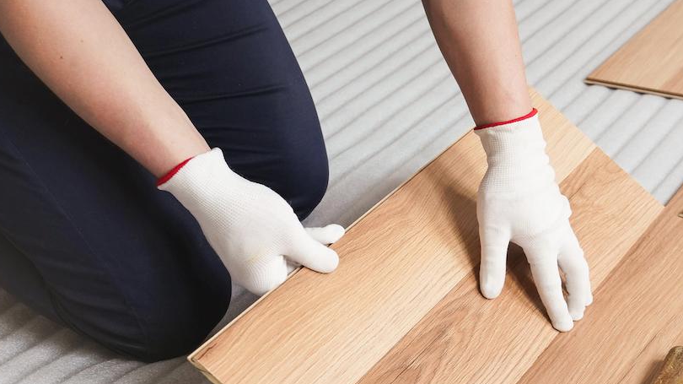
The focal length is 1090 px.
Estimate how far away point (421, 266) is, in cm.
104.6
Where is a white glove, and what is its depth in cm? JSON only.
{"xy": [529, 220], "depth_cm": 101.0}
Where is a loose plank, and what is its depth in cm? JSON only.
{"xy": [458, 365], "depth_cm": 101.7}
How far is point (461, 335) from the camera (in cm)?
103.2
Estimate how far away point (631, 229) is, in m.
1.196
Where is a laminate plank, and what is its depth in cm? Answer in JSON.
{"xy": [395, 278], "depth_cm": 102.7}
